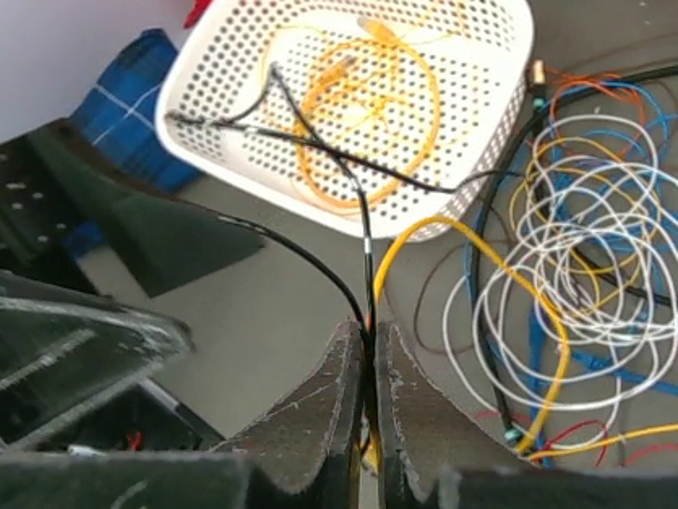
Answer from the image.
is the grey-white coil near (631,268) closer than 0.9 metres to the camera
yep
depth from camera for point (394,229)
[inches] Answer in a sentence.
The estimated depth of point (394,229) from the camera is 21.5 inches.
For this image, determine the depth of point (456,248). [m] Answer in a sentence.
Point (456,248) lies at roughly 0.533 metres from the camera.
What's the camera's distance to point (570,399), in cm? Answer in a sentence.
In this image, the depth of point (570,399) is roughly 44.9 centimetres.
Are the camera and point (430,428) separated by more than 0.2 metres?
nope
